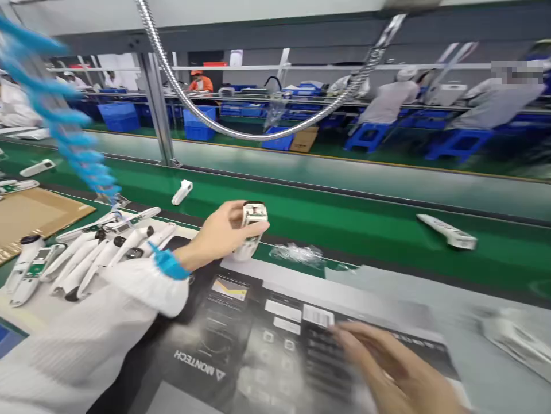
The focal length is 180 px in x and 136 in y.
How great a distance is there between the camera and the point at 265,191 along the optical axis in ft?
2.216

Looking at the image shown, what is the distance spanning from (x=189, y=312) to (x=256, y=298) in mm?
125

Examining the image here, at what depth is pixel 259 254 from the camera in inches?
16.84

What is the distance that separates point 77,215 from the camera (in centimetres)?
35.8

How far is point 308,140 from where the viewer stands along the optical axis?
2.826 meters

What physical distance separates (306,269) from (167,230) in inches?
13.27

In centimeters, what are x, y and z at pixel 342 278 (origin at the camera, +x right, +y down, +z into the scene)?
(12.3, 18.7, 43.1)

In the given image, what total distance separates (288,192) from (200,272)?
45.9 cm

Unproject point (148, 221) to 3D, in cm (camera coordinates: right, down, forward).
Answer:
(-32.8, 5.3, 39.9)

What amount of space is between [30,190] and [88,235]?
45.3 centimetres

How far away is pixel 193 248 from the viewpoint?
8.27 inches

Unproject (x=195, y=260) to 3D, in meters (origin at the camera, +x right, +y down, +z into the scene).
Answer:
(-0.097, 0.091, 0.210)

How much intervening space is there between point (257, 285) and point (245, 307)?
0.173ft

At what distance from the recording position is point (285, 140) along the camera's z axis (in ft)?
9.454

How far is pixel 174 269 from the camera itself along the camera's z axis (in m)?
0.191

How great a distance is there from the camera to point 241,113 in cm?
457.6

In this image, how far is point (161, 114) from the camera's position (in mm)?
526
